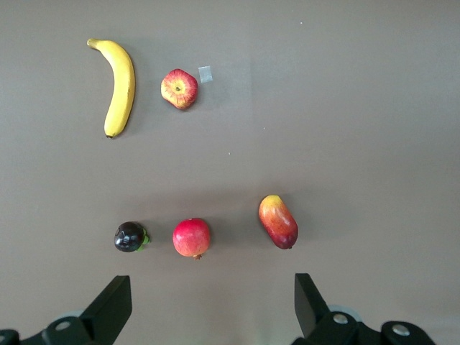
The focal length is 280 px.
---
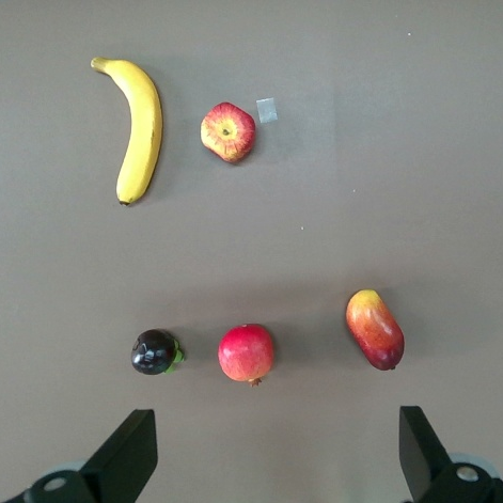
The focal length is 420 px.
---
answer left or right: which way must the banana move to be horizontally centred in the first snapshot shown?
right
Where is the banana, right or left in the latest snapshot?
left
